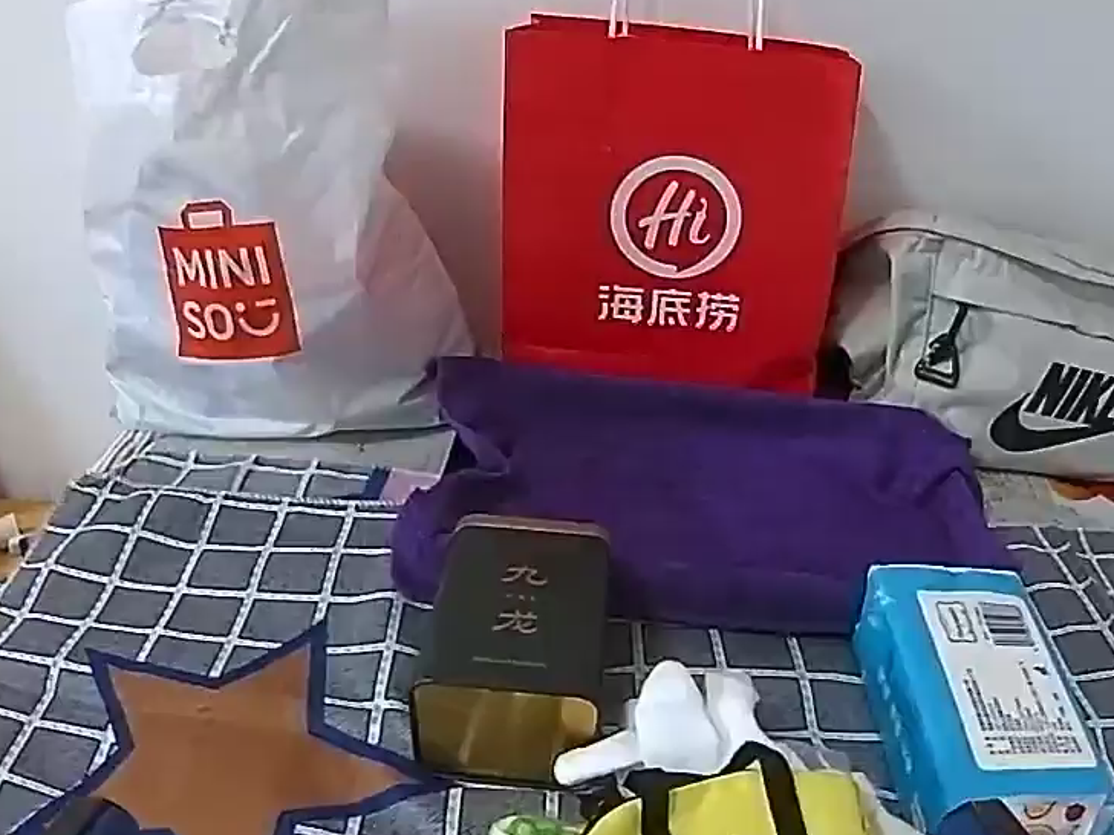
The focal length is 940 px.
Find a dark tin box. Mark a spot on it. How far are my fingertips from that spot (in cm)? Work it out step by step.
Where the fingertips would meet: pixel (538, 784), depth ≈ 13.1 cm
Dark tin box: pixel (514, 647), depth ≈ 39.5 cm
Ahead = object depth - fingertip depth = 39.5 - 13.1 = 26.4 cm
Right of the fingertips ≈ -1.0 cm
Down from the fingertips ≈ 1.1 cm
Distance = √(ahead² + right² + down²) = √(26.4² + (-1.0)² + 1.1²) = 26.4 cm
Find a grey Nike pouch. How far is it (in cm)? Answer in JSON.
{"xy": [1032, 349], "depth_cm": 60.2}
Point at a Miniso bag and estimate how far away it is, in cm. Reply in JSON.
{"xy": [251, 242], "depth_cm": 51.1}
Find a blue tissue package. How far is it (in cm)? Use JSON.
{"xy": [986, 701], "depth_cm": 38.4}
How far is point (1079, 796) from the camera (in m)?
0.341
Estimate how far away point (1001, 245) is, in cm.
58.7
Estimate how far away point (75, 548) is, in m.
0.516
